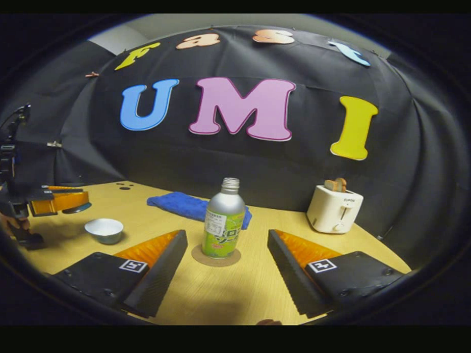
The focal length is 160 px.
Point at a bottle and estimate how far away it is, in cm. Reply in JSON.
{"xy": [225, 208], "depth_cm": 23.1}
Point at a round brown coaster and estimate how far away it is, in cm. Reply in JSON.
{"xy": [218, 263], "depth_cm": 24.6}
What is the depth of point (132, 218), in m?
0.35
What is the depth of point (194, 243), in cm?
30.3
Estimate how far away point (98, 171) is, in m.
0.59
